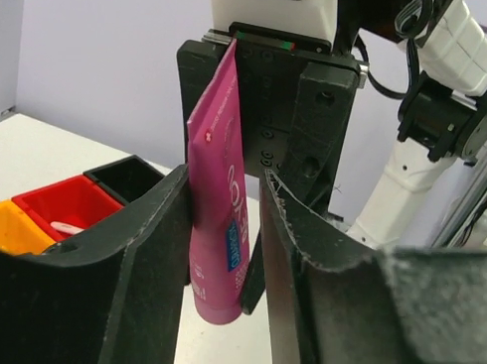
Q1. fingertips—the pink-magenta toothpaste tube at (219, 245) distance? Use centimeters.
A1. 2.7 cm.

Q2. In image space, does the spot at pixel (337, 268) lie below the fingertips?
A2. Yes.

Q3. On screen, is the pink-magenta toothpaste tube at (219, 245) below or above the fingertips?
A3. Below.

